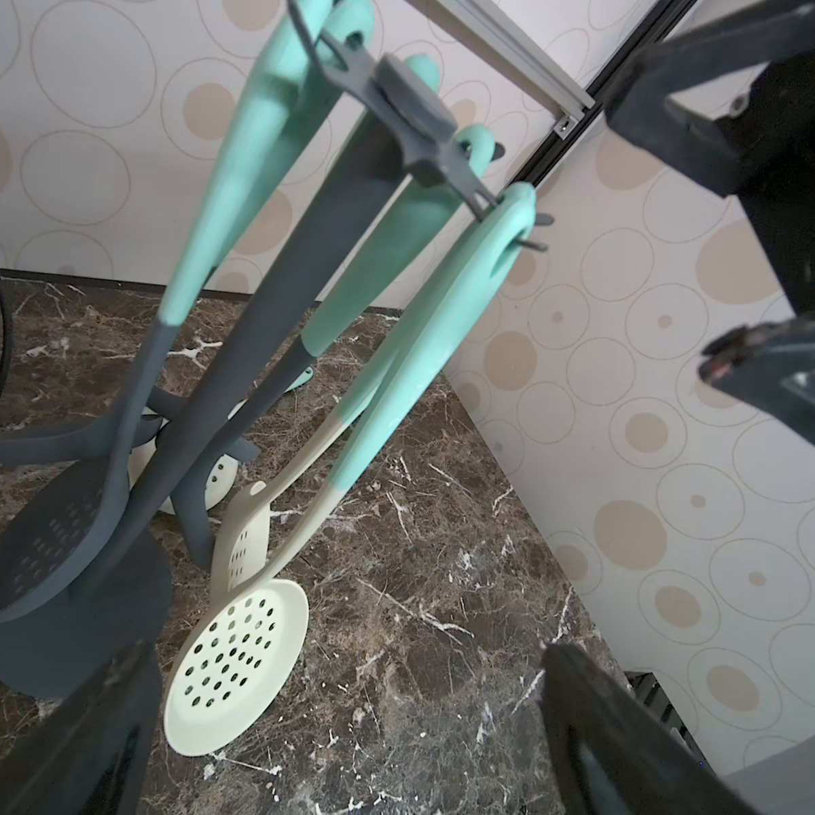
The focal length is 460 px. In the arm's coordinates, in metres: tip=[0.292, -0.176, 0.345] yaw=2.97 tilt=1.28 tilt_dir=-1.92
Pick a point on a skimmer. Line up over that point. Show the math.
Skimmer: pixel (238, 656)
Going straight down, the gripper lands at: (87, 805)
Offset right in the picture ~ 0.050 m
Offset up in the picture ~ 0.064 m
Picture right, in the arm's axes = (cos(yaw), sin(yaw)) = (cos(2.97), sin(2.97)) = (-0.985, 0.171)
Picture up, in the arm's axes = (-sin(yaw), cos(yaw)) = (-0.171, -0.985)
Move = offset right * picture right + offset up * picture up = 0.050 * (-0.985, 0.171) + 0.064 * (-0.171, -0.985) = (-0.060, -0.054) m
Target = tip + move = (0.292, -0.176) + (-0.060, -0.054) = (0.232, -0.230) m
Length of the move = sqrt((-0.060)**2 + (-0.054)**2) = 0.081 m
Lined up already (within 0.02 m)? 0.081 >= 0.02, so no
